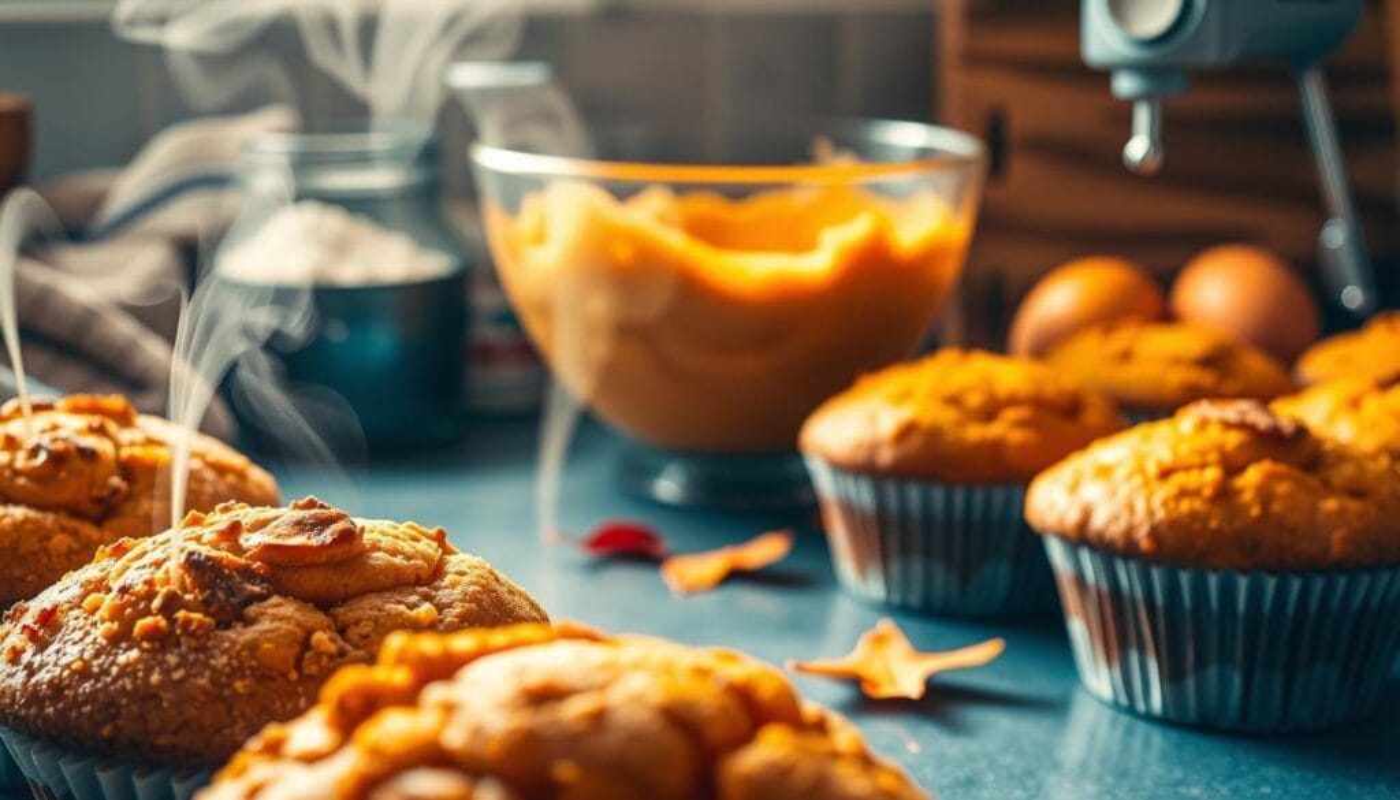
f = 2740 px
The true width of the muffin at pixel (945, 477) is 0.077 m.
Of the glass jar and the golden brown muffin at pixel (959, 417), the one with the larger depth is the glass jar.
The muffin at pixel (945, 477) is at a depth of 0.696 m.
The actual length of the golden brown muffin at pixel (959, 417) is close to 0.081 m.
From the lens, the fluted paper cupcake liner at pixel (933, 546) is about 0.706 m away.
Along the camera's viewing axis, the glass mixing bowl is 0.760 m out.
